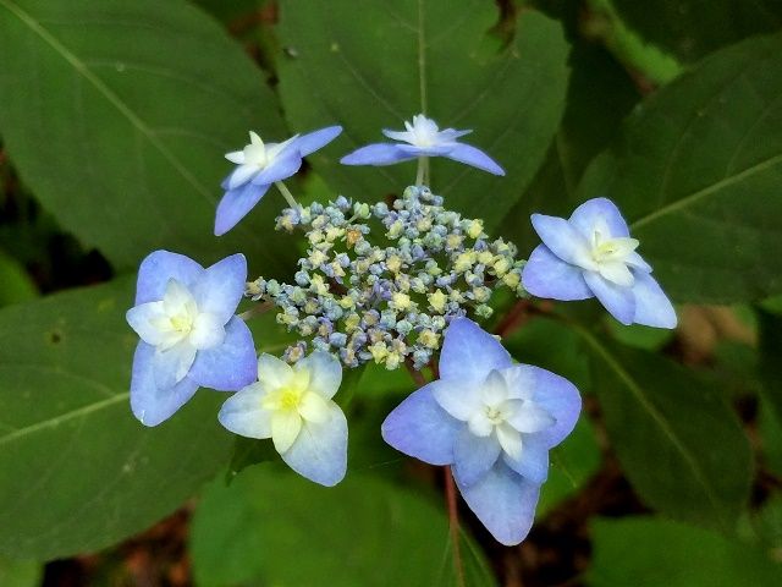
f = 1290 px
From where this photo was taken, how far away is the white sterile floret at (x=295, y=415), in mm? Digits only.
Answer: 238
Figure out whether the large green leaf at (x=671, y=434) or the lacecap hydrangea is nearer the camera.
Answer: lacecap hydrangea
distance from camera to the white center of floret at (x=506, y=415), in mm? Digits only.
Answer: 228
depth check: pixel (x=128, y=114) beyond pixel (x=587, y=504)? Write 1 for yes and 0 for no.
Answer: 0
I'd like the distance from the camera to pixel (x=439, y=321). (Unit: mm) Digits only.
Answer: 242
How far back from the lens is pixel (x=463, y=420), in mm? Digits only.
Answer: 229
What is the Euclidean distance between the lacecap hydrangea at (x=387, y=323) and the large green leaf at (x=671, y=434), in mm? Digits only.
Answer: 117
